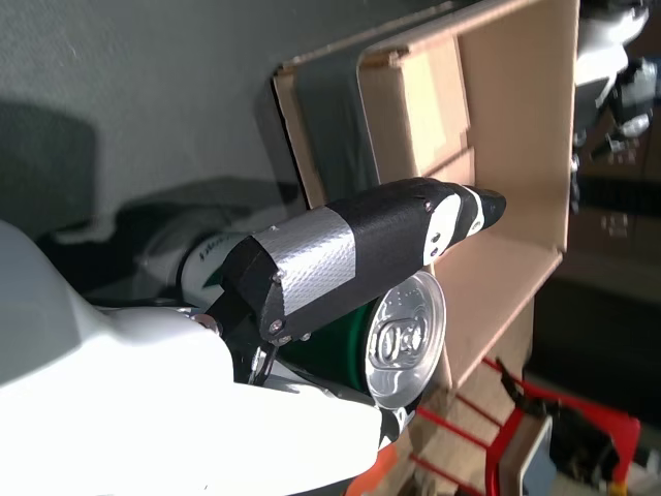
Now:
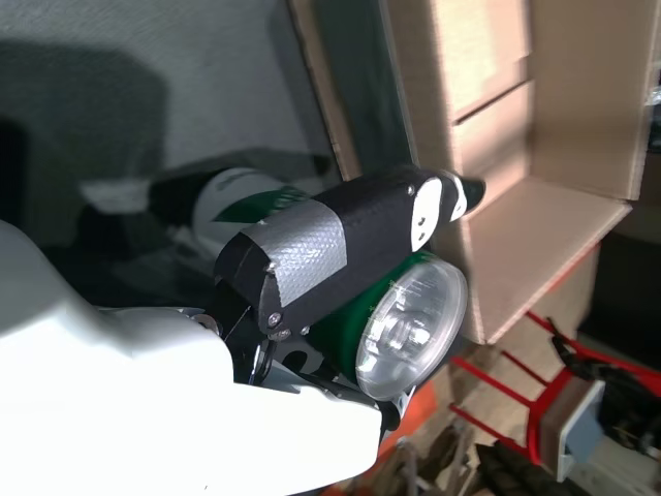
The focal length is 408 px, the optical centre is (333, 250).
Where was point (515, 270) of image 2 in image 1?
[475, 315]
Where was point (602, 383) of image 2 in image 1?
[550, 420]
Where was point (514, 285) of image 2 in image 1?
[476, 330]
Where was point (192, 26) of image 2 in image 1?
[189, 106]
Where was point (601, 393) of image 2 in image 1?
[550, 430]
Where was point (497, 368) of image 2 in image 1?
[452, 413]
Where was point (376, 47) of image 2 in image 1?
[354, 127]
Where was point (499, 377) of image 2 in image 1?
[455, 422]
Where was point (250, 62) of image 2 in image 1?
[238, 136]
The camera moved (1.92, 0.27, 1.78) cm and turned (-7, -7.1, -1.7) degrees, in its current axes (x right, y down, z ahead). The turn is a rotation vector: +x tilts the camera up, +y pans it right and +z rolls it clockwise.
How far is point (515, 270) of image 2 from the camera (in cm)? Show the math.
Match in image 1: (475, 315)
Lens distortion: small
Corrected for the turn = (475, 315) rotated by (7, 7.1, 1.7) degrees = (531, 272)
Shift in x = 531 - 515 = 16 px
Pixels from centre = 531 - 333 = 198 px
Depth = (focal length * move right - pixels from centre * move ahead) / shift = (408 * 1.92 - 198 * 1.78) / 16 = (783.36 - 352.44) / 16 = 430.92 / 16 = 26.9 cm
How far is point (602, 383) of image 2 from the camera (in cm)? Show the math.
Match in image 1: (550, 420)
Lens distortion: small
Corrected for the turn = (550, 420) rotated by (7, 7.1, 1.7) degrees = (603, 382)
Shift in x = 603 - 602 = 1 px, too small to triangulate
Estimated depth ~ 153.7 cm
